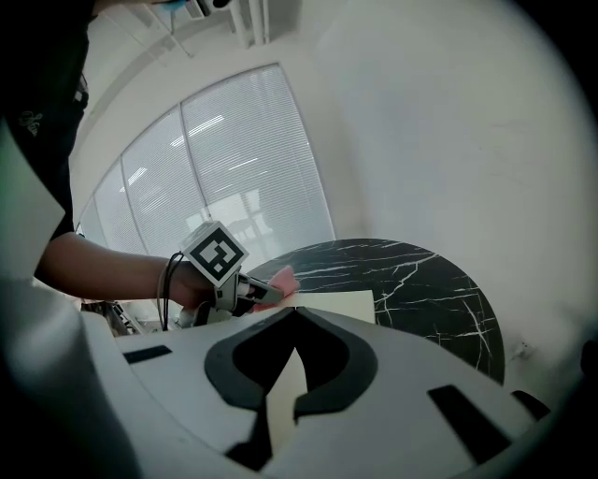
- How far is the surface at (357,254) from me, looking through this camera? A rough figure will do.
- About 48 centimetres
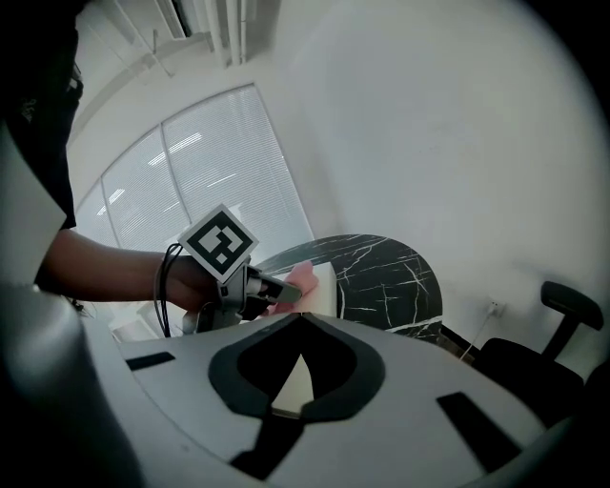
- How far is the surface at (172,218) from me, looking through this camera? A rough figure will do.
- About 113 centimetres
